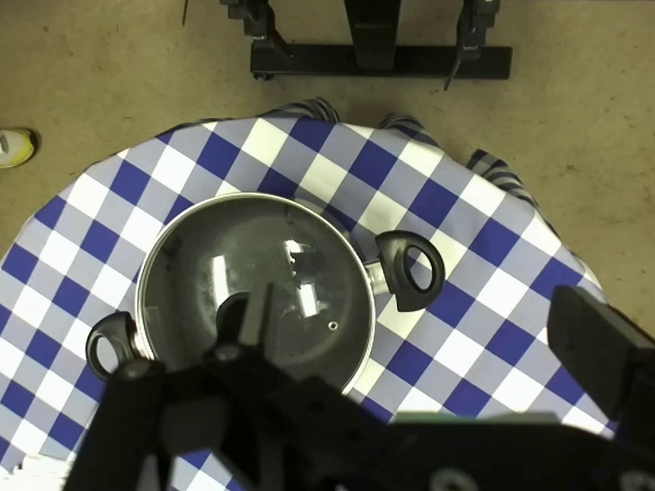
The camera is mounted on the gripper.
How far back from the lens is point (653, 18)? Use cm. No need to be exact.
~119 cm
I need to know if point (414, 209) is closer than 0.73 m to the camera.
yep
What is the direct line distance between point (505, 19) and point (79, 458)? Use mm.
~1365 mm
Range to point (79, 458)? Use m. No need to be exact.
~0.08 m
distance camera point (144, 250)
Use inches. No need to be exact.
~25 in
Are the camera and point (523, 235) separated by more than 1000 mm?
nope
